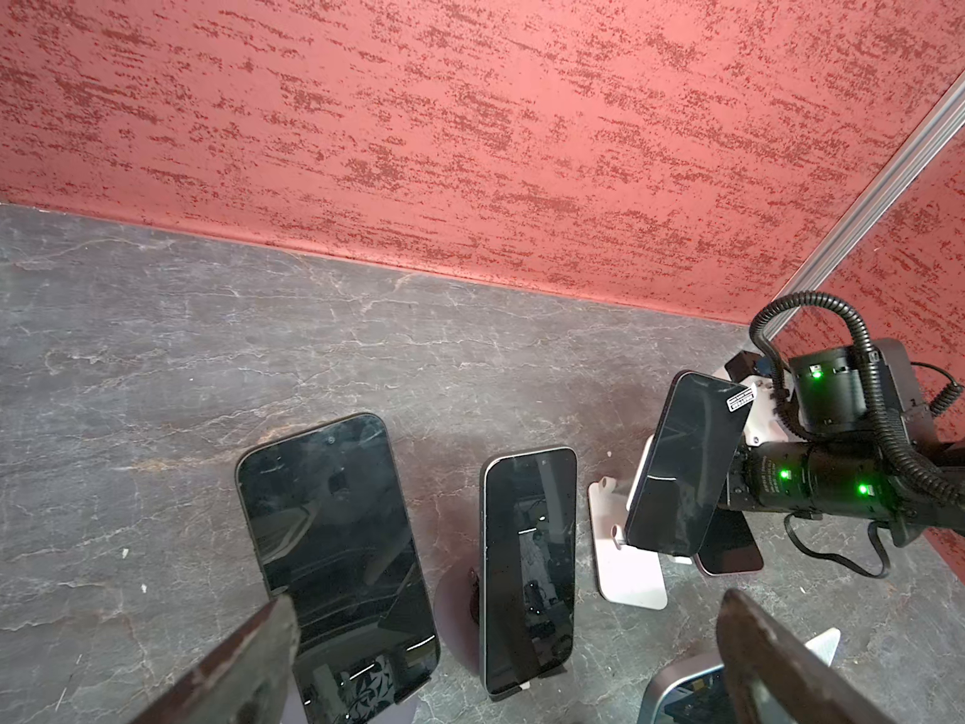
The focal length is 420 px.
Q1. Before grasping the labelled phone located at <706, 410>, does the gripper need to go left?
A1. nope

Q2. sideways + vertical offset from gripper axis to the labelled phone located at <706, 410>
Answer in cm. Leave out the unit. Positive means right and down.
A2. 16.0, 9.0

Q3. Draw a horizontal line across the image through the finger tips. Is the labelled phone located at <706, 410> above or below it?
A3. above

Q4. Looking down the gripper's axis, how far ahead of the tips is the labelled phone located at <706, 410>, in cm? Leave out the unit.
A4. 22.9

